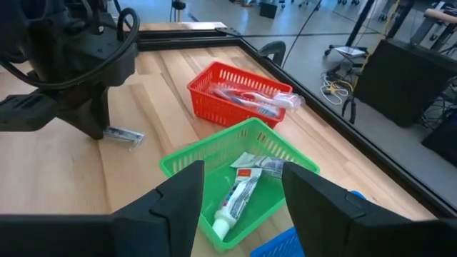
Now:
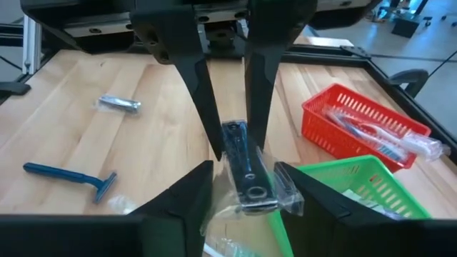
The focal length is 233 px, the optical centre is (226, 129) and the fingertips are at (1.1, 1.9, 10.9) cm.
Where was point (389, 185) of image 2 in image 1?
[272, 140]
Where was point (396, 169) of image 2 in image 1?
[274, 124]
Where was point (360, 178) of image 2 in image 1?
[250, 139]
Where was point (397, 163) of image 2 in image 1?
[273, 119]
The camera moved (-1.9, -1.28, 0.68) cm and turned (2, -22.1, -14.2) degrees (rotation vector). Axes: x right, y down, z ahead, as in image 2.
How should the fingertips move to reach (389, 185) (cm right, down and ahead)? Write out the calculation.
In image 1: (272, 140)
Lens distortion: small, but the parallax is too slight for a reliable depth
Estimated depth ≈ 25.9 cm
Right of the camera ≈ 18.4 cm
Down from the camera ≈ 6.3 cm
Offset = (right, down, depth) - fingertips = (18.4, 6.3, 25.9) - (1.1, 1.9, 10.9) = (17.3, 4.4, 15.0) cm
If I closed now, would that point be between the fingertips? no
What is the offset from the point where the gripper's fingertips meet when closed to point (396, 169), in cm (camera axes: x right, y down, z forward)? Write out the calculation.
In image 1: (274, 124)
Lens distortion: small, but the parallax is too slight for a reliable depth
Estimated depth ≈ 28.0 cm
Right of the camera ≈ 20.7 cm
Down from the camera ≈ 4.9 cm
Offset = (right, down, depth) - fingertips = (20.7, 4.9, 28.0) - (1.1, 1.9, 10.9) = (19.6, 3.0, 17.1) cm
If I closed now, would that point be between the fingertips? no
